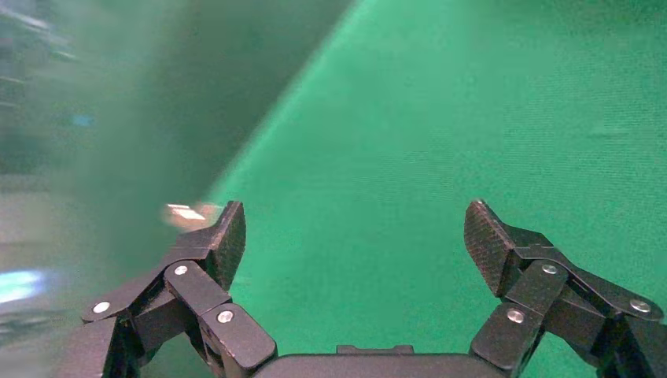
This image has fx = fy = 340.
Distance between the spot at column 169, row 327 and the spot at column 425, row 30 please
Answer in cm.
Somewhere around 23 cm.

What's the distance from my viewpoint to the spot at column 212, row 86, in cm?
The spot at column 212, row 86 sits about 37 cm away.

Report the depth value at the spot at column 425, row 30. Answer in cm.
Its depth is about 23 cm.

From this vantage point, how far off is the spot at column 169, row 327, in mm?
101 mm, roughly.

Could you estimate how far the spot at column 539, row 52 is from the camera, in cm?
19 cm or so.

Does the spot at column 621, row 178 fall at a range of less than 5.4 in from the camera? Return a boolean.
False

